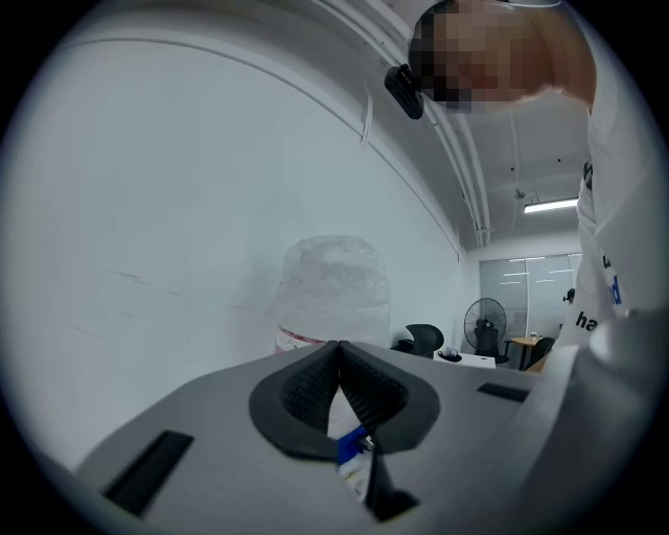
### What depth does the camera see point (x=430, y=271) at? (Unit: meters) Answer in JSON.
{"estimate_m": 1.18}

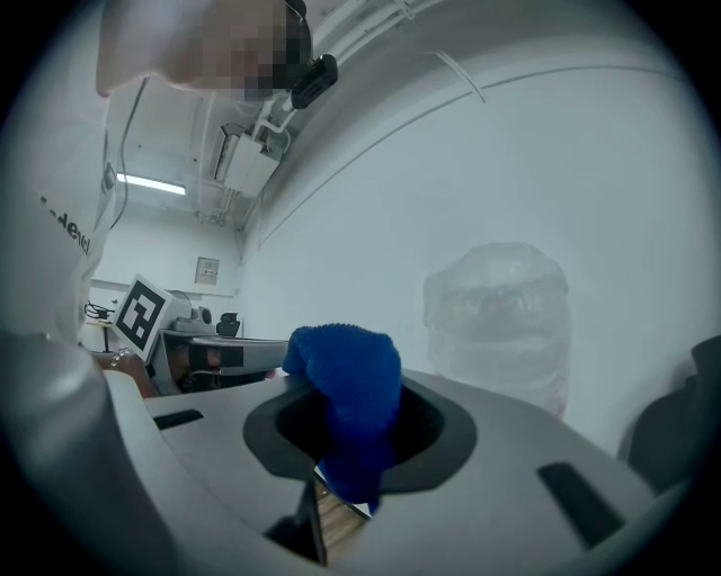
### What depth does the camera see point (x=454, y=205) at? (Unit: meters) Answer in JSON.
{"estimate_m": 0.46}

